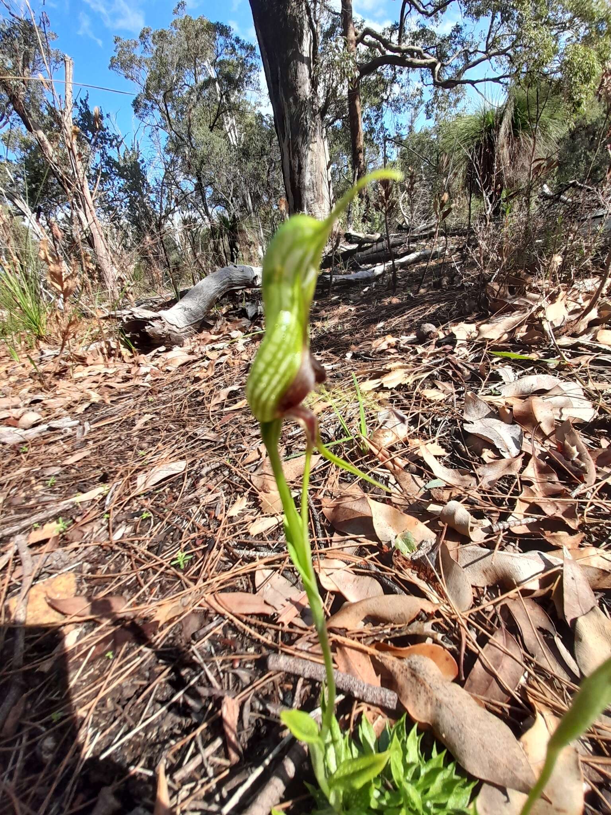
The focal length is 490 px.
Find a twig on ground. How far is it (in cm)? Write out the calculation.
Location: (341, 680)
Opposite edges: (267, 657), (397, 702)
Size in the image = sqrt((397 - 267)^2 + (702 - 657)^2) = 138 px
Real size ≈ 5.1 cm
Distance from the camera = focal length * real size / size in the image = 490 * 5.1 / 138 = 18.1 cm
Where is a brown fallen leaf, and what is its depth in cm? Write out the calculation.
Location: (461, 724)
Opposite edges: (380, 657), (530, 787)
Size in the image = sqrt((530 - 380)^2 + (787 - 657)^2) = 198 px
Real size ≈ 6.7 cm
Distance from the camera = focal length * real size / size in the image = 490 * 6.7 / 198 = 16.6 cm
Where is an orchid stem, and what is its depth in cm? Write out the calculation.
Location: (302, 556)
Opposite edges: (275, 421), (319, 781)
Size in the image = sqrt((319 - 275)^2 + (781 - 421)^2) = 363 px
Real size ≈ 9.7 cm
Distance from the camera = focal length * real size / size in the image = 490 * 9.7 / 363 = 13.1 cm
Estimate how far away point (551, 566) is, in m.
0.213
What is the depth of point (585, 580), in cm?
20.5
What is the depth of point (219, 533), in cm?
26.2
